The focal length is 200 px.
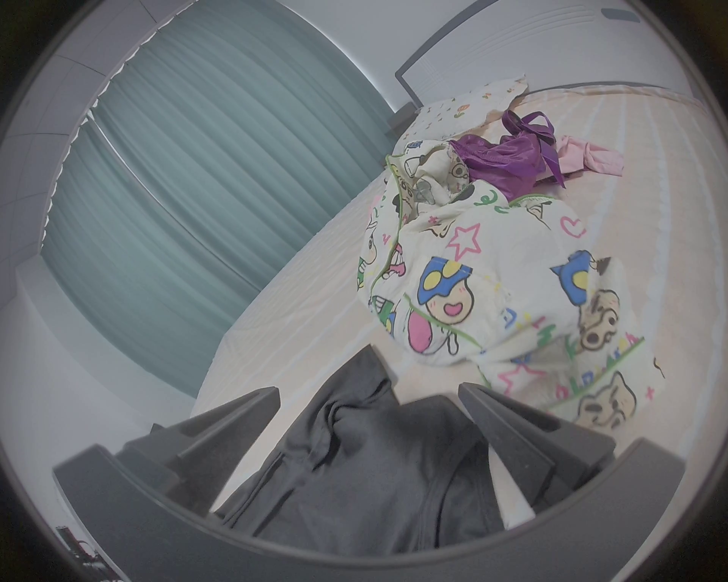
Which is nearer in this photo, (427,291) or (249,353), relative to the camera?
(427,291)

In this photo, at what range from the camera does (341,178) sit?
4.286ft

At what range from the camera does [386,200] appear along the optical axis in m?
0.21

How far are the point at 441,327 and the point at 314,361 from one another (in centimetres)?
22.3

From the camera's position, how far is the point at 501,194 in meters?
0.13

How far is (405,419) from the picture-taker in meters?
0.12

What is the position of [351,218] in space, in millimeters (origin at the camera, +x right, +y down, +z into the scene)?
(-44, -274, 715)

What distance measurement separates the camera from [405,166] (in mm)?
183

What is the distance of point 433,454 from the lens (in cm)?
9.9

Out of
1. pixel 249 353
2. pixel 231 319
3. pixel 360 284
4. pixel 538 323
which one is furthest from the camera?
pixel 231 319

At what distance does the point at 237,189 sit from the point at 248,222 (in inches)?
9.74

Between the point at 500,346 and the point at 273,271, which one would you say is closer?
the point at 500,346

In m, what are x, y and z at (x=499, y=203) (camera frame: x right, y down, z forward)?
(0.105, -0.068, 0.124)

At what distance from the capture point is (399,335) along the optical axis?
0.473 feet

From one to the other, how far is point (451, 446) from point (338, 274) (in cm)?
38.2

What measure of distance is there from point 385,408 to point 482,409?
3.71 inches

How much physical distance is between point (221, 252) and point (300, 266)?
92.6 cm

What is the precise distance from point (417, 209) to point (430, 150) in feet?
0.22

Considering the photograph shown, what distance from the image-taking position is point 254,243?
1294 mm

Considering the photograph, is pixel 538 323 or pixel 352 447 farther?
pixel 352 447

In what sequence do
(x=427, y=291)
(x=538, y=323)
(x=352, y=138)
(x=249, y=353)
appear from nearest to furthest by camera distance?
(x=538, y=323)
(x=427, y=291)
(x=249, y=353)
(x=352, y=138)

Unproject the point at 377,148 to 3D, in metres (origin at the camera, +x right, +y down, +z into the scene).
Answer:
(0.111, -1.098, 1.304)

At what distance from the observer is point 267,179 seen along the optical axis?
114.9 centimetres
